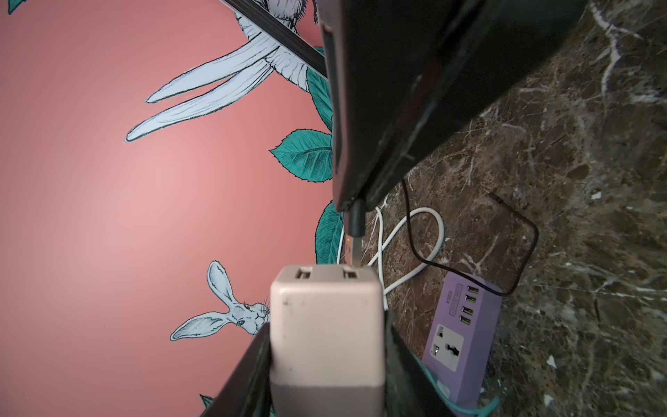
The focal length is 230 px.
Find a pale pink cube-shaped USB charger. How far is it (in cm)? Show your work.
Location: (324, 307)
Edge pixels: (270, 340), (384, 340)
Size in the image = 384 − 270 = 114 px
Physical size ≈ 3.8 cm
Depth = focal length × physical size ÷ size in the image = 230 × 3.8 ÷ 114 = 7.7 cm
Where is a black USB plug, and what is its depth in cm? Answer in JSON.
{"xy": [357, 223], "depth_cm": 9.4}
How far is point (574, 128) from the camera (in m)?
0.262
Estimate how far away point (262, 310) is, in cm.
56.8
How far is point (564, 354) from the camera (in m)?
0.197
